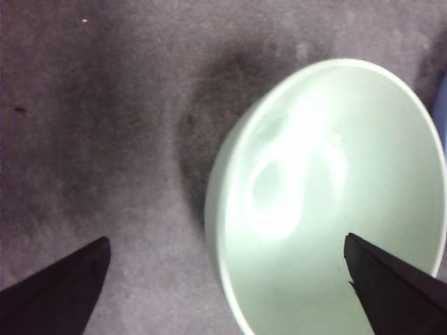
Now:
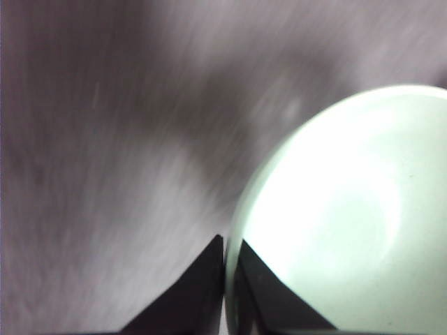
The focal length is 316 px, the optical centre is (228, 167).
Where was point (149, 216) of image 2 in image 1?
[158, 164]
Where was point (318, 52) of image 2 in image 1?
out of view
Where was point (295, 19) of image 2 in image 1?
out of view
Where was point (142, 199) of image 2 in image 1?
[150, 144]
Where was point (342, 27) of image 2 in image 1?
out of view
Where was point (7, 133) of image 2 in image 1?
out of view
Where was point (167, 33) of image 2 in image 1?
out of view
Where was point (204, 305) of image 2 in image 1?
on the gripper
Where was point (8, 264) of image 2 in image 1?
out of view
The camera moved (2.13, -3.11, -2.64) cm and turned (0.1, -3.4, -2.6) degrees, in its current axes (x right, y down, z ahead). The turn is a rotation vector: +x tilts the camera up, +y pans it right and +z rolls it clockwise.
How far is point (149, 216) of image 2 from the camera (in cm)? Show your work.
Match in image 1: (158, 164)
Lens distortion: small
Without the rotation = (158, 164) rotated by (-0.1, 3.4, 2.6) degrees = (178, 162)
Disparity in y = 162 - 216 = -54 px
Pixels from centre = 162 - 167 = -5 px
Depth = (focal length × move down - pixels from centre × move ahead) / disparity = (316 × (-3.11) - (-5) × (-2.64)) / (-54) = (-982.76 - 13.2) / (-54) = -995.96 / (-54) = 18.4 cm
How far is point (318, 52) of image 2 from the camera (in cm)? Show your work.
Match in image 1: out of view, so can't triangulate
Depth ≈ 22.5 cm
